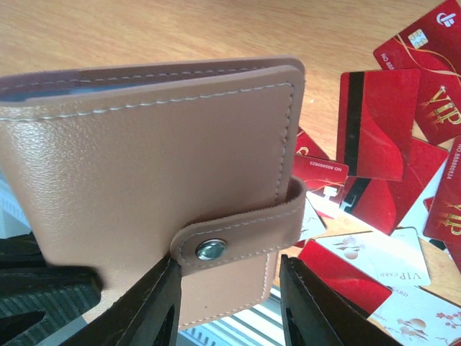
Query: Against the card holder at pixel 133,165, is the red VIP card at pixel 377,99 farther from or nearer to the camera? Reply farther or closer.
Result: farther
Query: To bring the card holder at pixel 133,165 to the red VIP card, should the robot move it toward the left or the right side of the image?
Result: right
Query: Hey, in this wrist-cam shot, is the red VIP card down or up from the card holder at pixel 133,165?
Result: up
